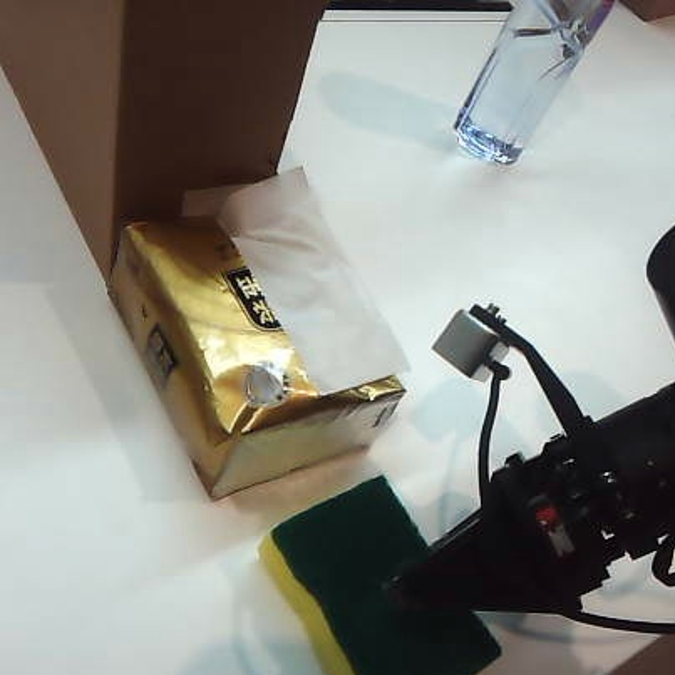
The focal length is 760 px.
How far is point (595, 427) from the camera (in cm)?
31.9
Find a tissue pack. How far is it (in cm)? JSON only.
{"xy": [250, 414], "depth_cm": 34.2}
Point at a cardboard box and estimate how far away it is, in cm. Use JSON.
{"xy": [153, 99], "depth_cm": 33.5}
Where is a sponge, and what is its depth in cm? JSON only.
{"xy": [391, 660], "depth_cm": 33.2}
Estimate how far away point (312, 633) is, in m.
0.355
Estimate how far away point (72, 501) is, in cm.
35.2
